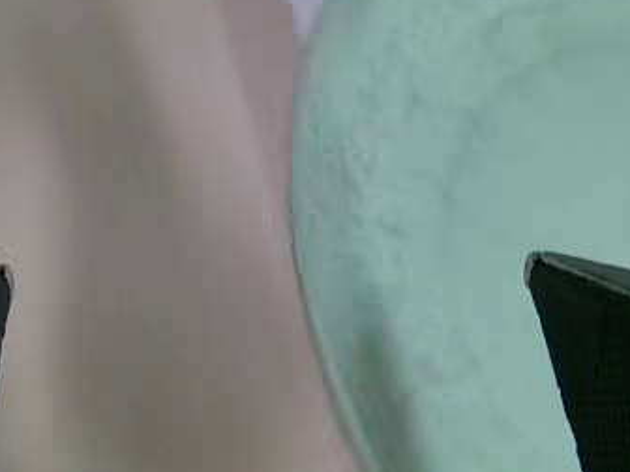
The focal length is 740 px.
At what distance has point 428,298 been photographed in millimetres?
149

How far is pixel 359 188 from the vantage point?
149mm

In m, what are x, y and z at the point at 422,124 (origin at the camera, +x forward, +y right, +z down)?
(0.167, 0.023, -0.024)

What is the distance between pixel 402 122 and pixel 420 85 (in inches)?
0.46

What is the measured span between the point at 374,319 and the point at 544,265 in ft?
0.13

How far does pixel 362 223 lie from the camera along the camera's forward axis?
5.77 inches

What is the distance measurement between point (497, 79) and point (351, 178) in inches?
2.21

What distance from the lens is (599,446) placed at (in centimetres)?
9.2

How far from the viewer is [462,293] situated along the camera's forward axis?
0.15 meters

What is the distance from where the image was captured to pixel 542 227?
17.2 cm

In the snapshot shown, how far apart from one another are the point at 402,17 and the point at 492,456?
0.09m

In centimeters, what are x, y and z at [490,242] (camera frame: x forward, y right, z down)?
(16.4, 3.6, 0.1)

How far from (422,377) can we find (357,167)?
43 mm

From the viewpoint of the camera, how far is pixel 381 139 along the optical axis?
0.519ft

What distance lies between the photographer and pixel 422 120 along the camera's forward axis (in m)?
0.17

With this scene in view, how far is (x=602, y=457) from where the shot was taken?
3.62 inches

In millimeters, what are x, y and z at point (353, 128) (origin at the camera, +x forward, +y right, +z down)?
(154, 7, -22)

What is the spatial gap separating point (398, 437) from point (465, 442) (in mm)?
16
